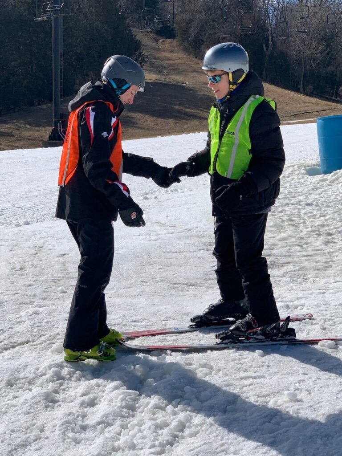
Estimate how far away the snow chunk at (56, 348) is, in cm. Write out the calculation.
Edge pixels: (49, 350), (62, 350)
True size ≈ 8.5 cm
Size in the image = 62 − 49 = 13 px
Focal length ≈ 570 px
Depth = focal length × true size ÷ size in the image = 570 × 8.5 ÷ 13 = 372.7 cm
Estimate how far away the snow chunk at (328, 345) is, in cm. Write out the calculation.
Edge pixels: (318, 343), (338, 346)
True size ≈ 12.4 cm
Size in the image = √((338 − 318)² + (346 − 343)²) = 20 px
Depth = focal length × true size ÷ size in the image = 570 × 12.4 ÷ 20 = 353.4 cm
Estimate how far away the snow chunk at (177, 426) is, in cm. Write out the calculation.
Edge pixels: (171, 425), (185, 425)
True size ≈ 6.5 cm
Size in the image = 185 − 171 = 14 px
Depth = focal length × true size ÷ size in the image = 570 × 6.5 ÷ 14 = 264.6 cm
